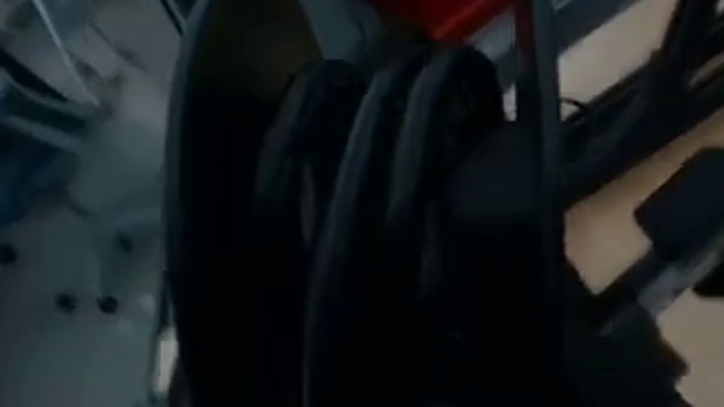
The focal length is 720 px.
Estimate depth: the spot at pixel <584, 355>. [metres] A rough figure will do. 0.08
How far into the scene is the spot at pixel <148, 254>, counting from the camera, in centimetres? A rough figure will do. 299
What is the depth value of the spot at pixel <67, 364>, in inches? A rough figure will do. 111
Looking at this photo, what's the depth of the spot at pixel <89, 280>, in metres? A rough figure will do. 3.09
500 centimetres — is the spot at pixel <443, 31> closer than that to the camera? Yep
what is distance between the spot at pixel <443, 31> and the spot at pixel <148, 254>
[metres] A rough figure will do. 1.64
